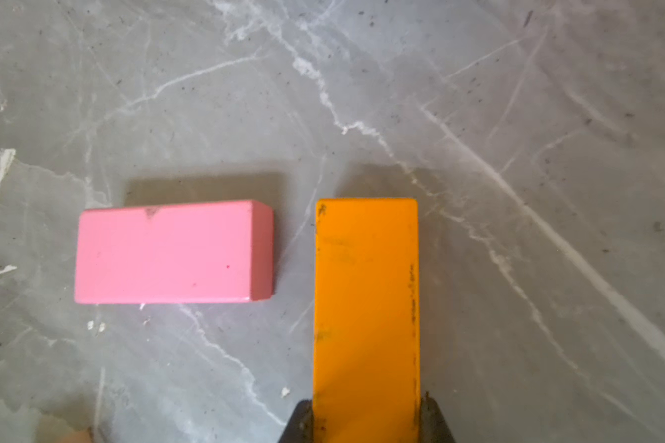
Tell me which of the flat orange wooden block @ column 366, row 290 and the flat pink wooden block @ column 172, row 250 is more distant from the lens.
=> The flat pink wooden block.
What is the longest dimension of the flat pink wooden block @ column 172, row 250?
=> 6.4cm.
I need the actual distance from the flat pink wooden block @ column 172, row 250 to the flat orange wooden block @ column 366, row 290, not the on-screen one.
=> 6.4cm.
